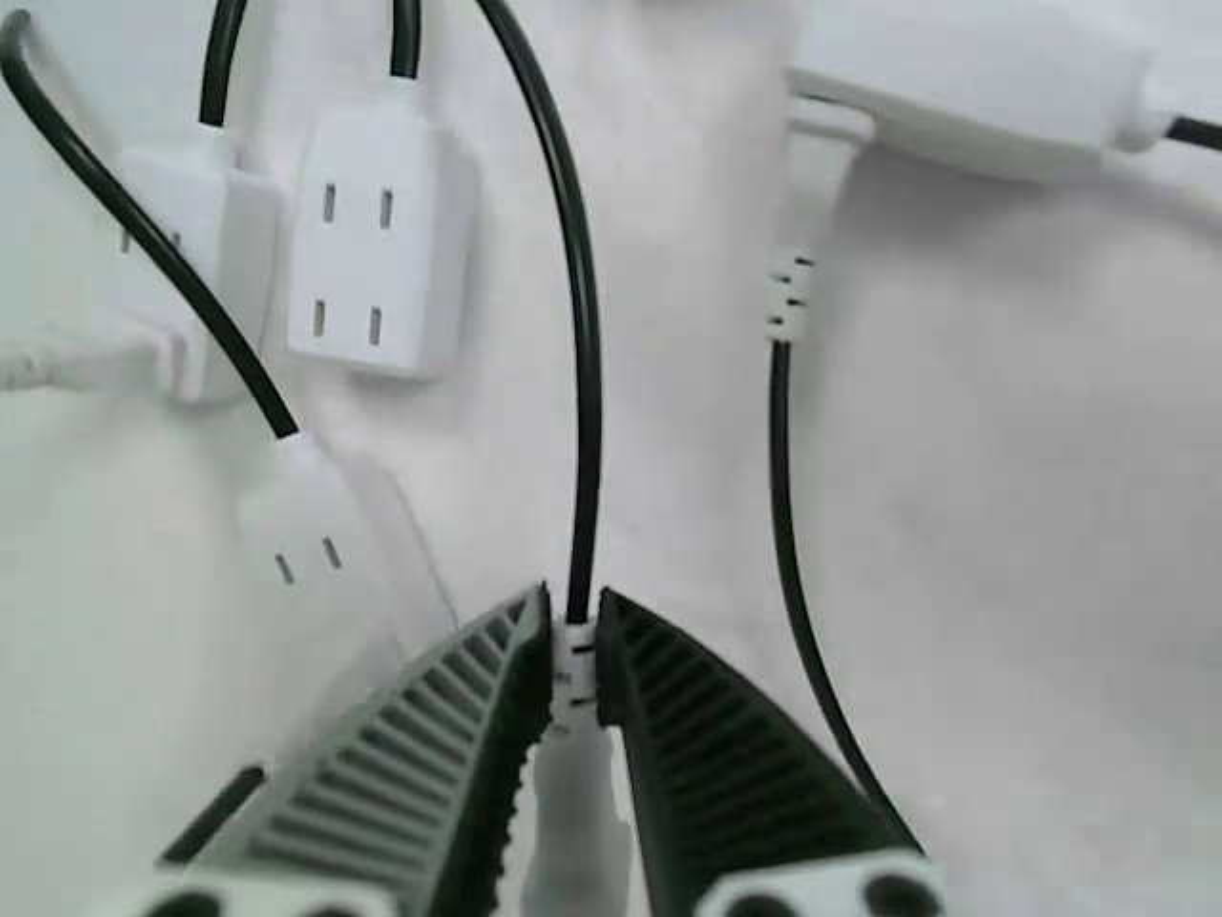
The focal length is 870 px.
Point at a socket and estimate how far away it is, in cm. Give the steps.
Pixel: (375, 241)
Edges: (366, 371), (399, 80)
Size in the image = sqrt((399 - 366)^2 + (371 - 80)^2) = 293 px
Physical size ≈ 4.8 cm
Depth = focal length * physical size / size in the image = 870 * 4.8 / 293 = 14.3 cm
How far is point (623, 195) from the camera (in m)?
0.145
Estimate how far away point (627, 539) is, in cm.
16.1
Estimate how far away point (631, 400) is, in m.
0.154
